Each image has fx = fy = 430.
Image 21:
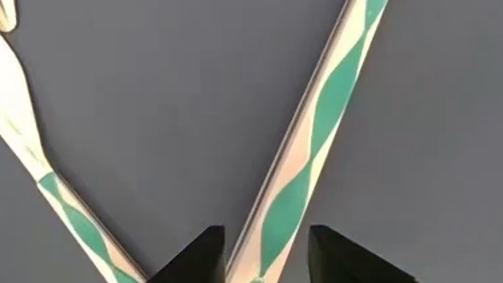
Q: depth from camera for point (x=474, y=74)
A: approximately 0.12 m
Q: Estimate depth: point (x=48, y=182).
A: approximately 0.13 m
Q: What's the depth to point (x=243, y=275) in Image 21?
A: approximately 0.12 m
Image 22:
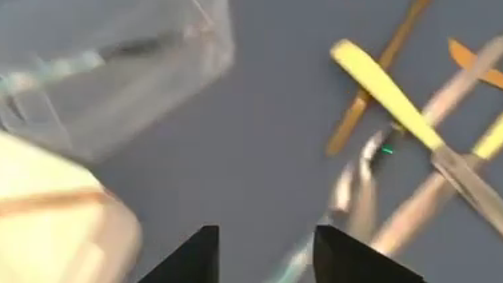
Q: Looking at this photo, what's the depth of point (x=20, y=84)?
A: approximately 0.32 m
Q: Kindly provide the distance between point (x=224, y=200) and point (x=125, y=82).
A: approximately 0.15 m
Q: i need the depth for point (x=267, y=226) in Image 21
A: approximately 0.12 m
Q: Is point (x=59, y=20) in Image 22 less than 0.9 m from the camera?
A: yep
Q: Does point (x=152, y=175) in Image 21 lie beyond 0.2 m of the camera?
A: nope
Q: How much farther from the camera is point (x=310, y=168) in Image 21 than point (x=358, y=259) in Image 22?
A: 0.04 m
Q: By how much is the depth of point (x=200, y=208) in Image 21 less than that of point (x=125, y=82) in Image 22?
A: 0.27 m
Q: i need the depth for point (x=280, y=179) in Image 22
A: approximately 0.34 m
